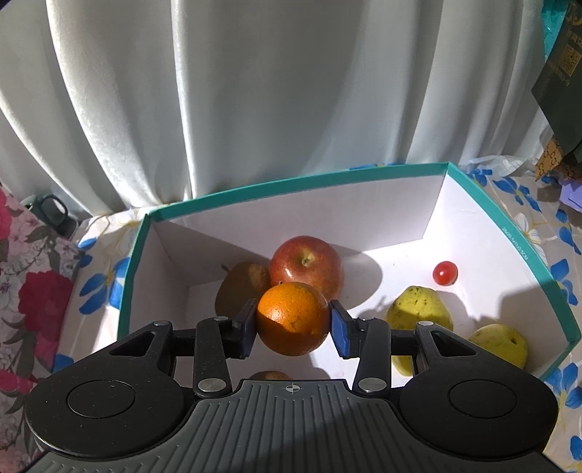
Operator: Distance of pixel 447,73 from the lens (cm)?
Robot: 29.0 cm
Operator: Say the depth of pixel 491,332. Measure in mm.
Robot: 163 mm
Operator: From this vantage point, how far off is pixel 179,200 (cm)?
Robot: 38.4 cm
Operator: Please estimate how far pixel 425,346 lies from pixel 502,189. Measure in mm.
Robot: 456 mm
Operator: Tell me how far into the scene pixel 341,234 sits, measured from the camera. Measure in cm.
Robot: 26.8 cm
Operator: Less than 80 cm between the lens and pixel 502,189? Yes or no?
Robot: Yes
